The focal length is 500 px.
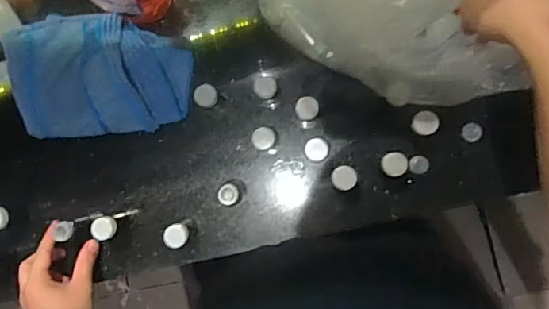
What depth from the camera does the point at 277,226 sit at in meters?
0.612

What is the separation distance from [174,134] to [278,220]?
167 mm

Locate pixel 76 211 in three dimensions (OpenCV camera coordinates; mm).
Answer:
(-258, 74, 636)

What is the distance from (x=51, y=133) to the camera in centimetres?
60.2

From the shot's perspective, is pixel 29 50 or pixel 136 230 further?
pixel 136 230

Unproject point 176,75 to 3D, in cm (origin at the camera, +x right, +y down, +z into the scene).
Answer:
(-12.5, -9.9, 61.6)

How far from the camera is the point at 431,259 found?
23.82 inches

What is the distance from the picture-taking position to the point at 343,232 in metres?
0.615

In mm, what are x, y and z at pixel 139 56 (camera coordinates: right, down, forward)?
(-167, -120, 594)

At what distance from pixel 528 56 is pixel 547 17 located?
0.030 meters

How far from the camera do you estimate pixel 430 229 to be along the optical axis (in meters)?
0.600

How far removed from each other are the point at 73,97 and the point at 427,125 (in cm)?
41.1

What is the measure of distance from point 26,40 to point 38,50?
0.055 ft

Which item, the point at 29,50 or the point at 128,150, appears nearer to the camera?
the point at 29,50

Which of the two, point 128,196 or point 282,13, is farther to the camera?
point 128,196

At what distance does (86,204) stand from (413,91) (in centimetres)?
42.1

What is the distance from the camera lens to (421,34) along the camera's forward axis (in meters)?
0.567

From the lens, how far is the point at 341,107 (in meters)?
0.616

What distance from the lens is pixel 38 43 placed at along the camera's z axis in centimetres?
56.2

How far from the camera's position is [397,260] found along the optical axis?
61.7 centimetres

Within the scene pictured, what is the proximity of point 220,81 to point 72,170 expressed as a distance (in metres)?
0.229
